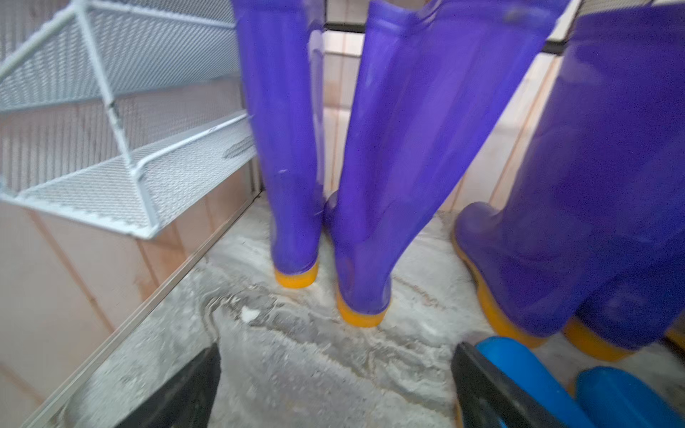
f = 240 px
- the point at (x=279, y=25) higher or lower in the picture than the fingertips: higher
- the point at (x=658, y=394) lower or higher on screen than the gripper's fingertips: lower
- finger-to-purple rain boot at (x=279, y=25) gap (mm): 165
